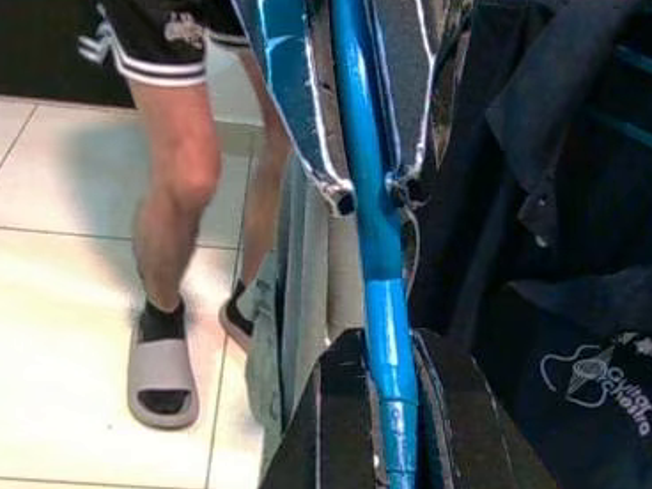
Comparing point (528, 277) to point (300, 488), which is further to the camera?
point (528, 277)

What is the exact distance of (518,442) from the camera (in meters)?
0.079

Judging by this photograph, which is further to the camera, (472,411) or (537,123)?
(537,123)

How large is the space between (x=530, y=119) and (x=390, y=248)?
14.14 inches

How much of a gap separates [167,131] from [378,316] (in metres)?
0.886

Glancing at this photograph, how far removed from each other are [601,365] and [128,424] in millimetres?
773

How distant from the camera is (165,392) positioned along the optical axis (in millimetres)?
1049

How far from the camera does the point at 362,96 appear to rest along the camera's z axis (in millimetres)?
100

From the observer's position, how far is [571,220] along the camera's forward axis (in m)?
0.469

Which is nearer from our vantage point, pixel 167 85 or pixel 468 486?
pixel 468 486

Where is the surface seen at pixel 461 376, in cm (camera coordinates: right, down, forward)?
(1.7, 1.6, 8.7)

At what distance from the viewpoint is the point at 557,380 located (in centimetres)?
52.0

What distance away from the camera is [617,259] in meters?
0.456

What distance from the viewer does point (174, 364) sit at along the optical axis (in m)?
1.072

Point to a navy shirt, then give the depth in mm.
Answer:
(647, 318), 438 mm

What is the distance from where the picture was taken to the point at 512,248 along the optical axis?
0.506 m

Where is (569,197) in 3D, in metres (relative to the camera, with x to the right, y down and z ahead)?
(0.158, -0.031, 0.464)

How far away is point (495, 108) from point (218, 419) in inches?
30.58
